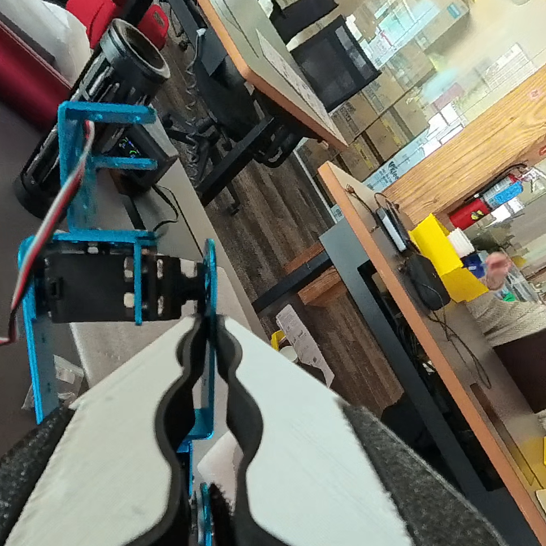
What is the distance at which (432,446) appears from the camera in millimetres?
1577

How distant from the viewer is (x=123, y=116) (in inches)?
6.01

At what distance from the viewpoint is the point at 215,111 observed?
229.5 centimetres

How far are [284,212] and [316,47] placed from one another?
1.162 meters

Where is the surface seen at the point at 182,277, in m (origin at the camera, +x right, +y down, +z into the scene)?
(-0.029, 0.003, 0.141)

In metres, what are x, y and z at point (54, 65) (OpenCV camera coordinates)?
(-0.264, -0.235, 0.569)

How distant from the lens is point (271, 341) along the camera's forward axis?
6.906 ft

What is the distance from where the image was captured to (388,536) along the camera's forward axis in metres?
0.065

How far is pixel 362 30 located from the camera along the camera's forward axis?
15.379 feet

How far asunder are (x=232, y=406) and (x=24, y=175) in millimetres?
424

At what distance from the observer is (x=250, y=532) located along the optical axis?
0.208ft

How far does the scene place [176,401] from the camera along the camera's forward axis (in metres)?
0.094

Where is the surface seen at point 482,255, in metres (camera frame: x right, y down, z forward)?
(0.656, -0.023, 1.614)

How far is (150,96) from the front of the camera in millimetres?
410
